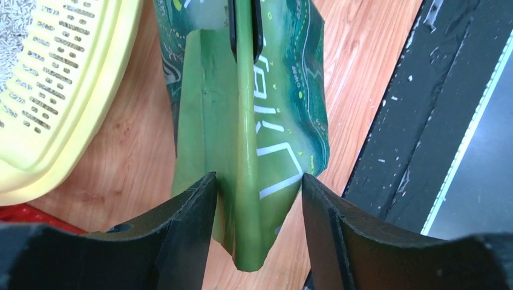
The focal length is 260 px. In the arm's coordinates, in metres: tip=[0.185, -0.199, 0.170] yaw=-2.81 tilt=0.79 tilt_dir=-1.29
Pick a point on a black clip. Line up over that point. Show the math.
Black clip: pixel (232, 40)
Going straight down, the gripper lands at: (258, 178)
Offset right in the picture ≈ -0.015 m
Offset up in the picture ≈ 0.068 m
Picture right, in the arm's axes = (cos(yaw), sin(yaw)) = (cos(-2.81), sin(-2.81)) = (-0.946, -0.326)
Picture up, in the arm's axes = (-sin(yaw), cos(yaw)) = (0.326, -0.946)
Move = offset right × picture right + offset up × picture up = -0.015 × (-0.946, -0.326) + 0.068 × (0.326, -0.946) = (0.036, -0.059) m
Goal = tip + move = (0.185, -0.199) + (0.036, -0.059) = (0.221, -0.258) m
Distance to move = √(0.036² + (-0.059)²) = 0.069 m
Already lined up (within 0.02 m)? 0.069 ≥ 0.02, so no
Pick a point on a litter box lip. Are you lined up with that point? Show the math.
Litter box lip: pixel (47, 180)
Going straight down, the gripper lands at: (258, 178)
Offset right in the picture ≈ -0.173 m
Offset up in the picture ≈ -0.020 m
Picture right, in the arm's axes = (cos(yaw), sin(yaw)) = (cos(-2.81), sin(-2.81)) = (-0.946, -0.326)
Picture up, in the arm's axes = (-sin(yaw), cos(yaw)) = (0.326, -0.946)
Move = offset right × picture right + offset up × picture up = -0.173 × (-0.946, -0.326) + (-0.020) × (0.326, -0.946) = (0.157, 0.075) m
Goal = tip + move = (0.185, -0.199) + (0.157, 0.075) = (0.342, -0.124) m
Distance to move = √(0.157² + 0.075²) = 0.174 m
Lined up (within 0.02 m)? 0.174 ≥ 0.02, so no
